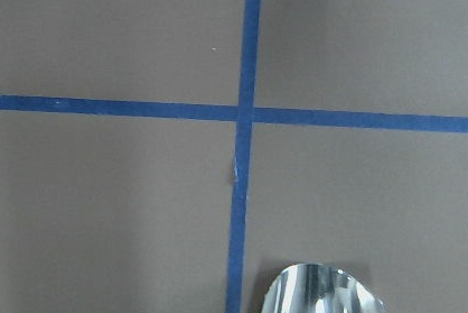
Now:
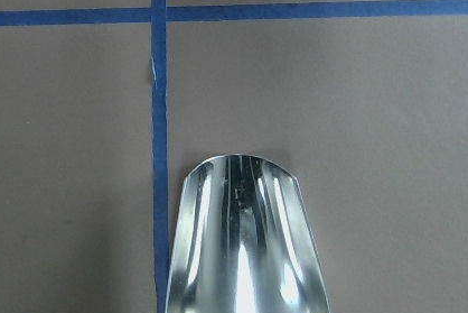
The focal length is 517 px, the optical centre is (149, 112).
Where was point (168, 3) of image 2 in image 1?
[256, 104]
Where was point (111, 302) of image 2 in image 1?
out of view
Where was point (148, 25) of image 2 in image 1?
[233, 124]
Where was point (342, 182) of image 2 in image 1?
[422, 300]
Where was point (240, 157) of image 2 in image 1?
[320, 268]
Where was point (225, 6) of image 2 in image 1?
[315, 111]
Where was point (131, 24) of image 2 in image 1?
[215, 121]
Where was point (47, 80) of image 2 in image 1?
[124, 172]
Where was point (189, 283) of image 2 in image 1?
out of view
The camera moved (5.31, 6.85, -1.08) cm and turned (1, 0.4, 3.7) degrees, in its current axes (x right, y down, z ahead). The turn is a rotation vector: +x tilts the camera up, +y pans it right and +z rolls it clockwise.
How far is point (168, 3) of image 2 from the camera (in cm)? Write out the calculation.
Match in image 1: (256, 104)
Lens distortion: small
With the camera's turn undone = (256, 104) rotated by (-1, -0.4, -3.7) degrees = (252, 106)
Parallax in y = 106 − 3 = 103 px
Pixels from centre = 106 − 112 = -6 px
Depth = (focal length × move down − pixels from centre × move ahead) ÷ parallax = (517 × 6.85 − (-6) × (-1.08)) ÷ 103 = (3541.45 − 6.48) ÷ 103 = 3534.97 ÷ 103 = 34.3 cm
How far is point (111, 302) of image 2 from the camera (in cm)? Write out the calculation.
Match in image 1: out of view, so can't triangulate
Depth by eye ≈ 34.8 cm
